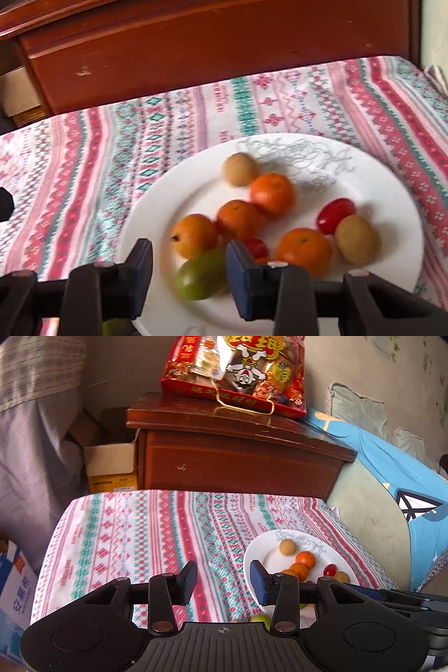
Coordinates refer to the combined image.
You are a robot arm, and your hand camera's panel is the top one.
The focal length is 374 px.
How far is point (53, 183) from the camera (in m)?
0.37
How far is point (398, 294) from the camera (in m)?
0.07
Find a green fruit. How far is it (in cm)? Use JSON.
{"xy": [200, 275], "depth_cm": 21.1}
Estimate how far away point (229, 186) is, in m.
0.29
